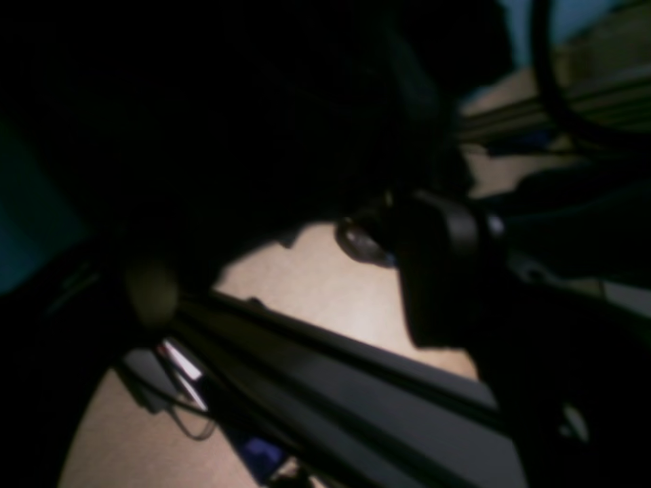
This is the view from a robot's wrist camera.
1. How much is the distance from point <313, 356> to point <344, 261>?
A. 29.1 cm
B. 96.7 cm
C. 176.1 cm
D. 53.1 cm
B
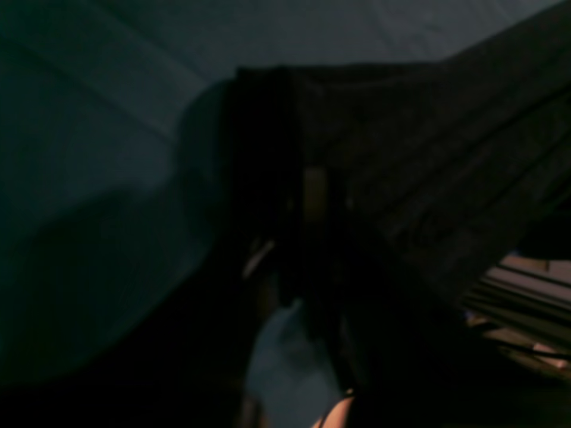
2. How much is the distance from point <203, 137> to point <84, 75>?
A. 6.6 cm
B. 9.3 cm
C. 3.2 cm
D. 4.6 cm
D
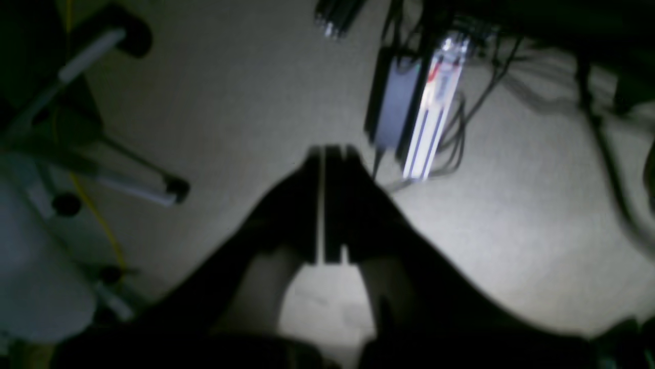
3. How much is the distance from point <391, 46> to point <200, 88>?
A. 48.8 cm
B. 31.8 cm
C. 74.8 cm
A
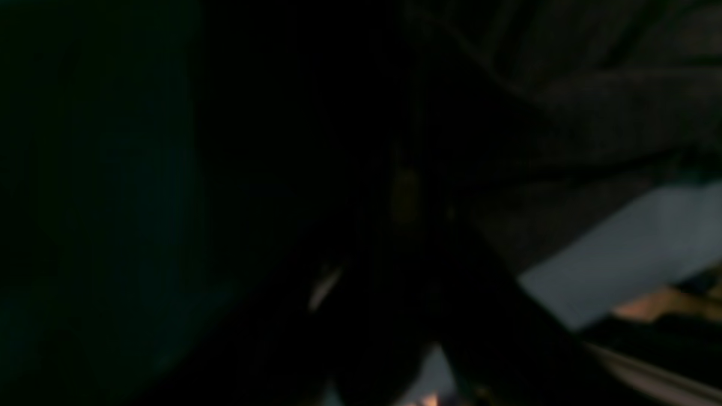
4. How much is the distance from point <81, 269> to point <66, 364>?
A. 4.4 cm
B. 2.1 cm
B
